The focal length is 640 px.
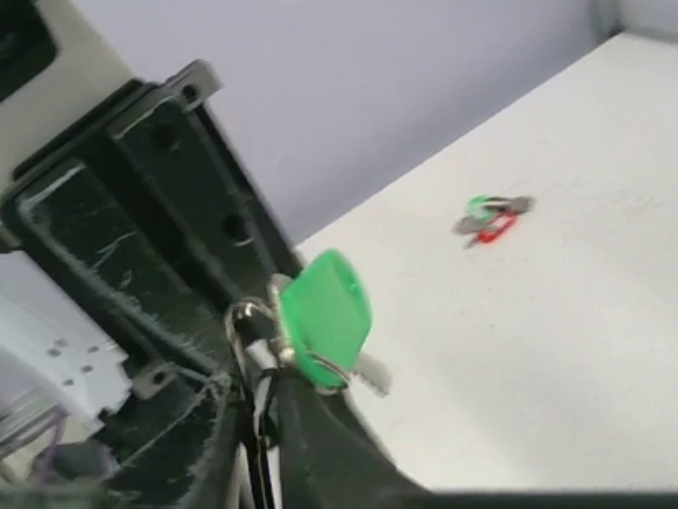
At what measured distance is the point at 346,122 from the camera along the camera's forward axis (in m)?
0.858

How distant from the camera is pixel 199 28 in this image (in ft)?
2.381

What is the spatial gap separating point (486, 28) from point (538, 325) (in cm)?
45.9

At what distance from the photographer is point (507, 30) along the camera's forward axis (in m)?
0.904

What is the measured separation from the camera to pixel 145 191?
176 millimetres

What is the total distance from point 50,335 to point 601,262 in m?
0.499

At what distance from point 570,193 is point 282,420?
0.663 m

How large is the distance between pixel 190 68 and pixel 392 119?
71.3 centimetres

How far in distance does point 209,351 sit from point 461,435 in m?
0.410

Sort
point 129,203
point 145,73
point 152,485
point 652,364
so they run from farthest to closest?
point 145,73 → point 652,364 → point 129,203 → point 152,485

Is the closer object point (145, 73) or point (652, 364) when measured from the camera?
point (652, 364)

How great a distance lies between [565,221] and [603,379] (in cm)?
20.5

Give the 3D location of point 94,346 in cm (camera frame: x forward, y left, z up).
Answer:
(50.3, 20.1, -7.5)

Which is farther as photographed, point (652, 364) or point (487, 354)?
point (487, 354)

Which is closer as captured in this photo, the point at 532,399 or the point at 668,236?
the point at 532,399

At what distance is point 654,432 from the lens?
1.604 feet

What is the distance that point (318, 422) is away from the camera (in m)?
0.104

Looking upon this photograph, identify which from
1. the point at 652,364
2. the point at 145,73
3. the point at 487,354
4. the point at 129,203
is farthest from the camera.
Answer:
the point at 145,73

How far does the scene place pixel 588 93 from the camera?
0.844 m

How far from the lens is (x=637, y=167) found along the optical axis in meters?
0.711

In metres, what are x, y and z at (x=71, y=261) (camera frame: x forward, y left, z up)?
(0.171, 0.074, -0.002)

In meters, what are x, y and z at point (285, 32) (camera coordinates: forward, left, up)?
(0.770, 0.065, 0.260)

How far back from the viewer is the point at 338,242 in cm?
81.1
